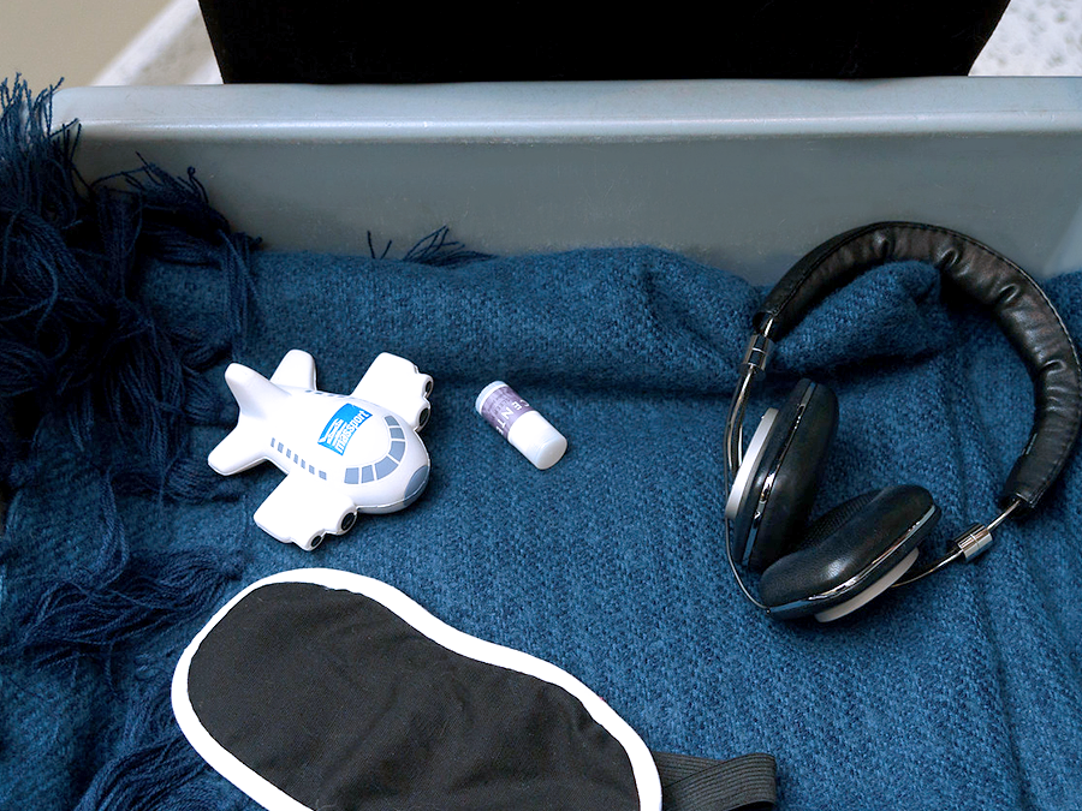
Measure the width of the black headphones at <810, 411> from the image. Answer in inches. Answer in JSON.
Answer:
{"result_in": 7.1}
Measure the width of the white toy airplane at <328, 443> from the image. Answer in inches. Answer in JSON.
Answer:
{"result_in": 3.3}
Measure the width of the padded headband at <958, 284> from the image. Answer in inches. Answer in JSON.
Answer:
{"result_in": 5.7}
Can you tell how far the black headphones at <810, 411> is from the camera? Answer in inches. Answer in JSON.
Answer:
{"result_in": 24.8}
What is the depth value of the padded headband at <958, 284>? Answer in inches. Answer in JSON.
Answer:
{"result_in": 28.2}
